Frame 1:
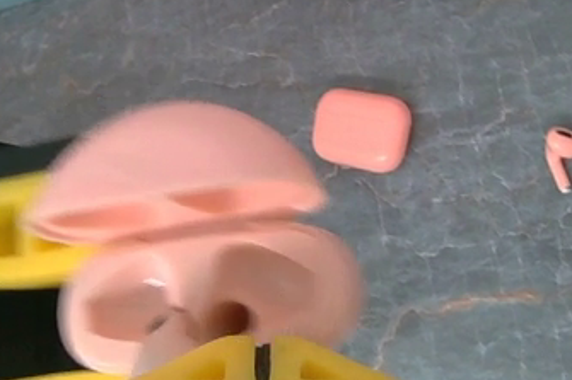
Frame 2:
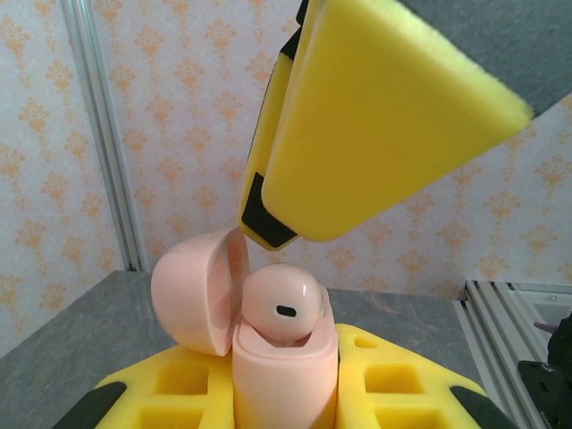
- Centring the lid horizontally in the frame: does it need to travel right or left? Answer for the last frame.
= right
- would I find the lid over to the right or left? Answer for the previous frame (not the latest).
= left
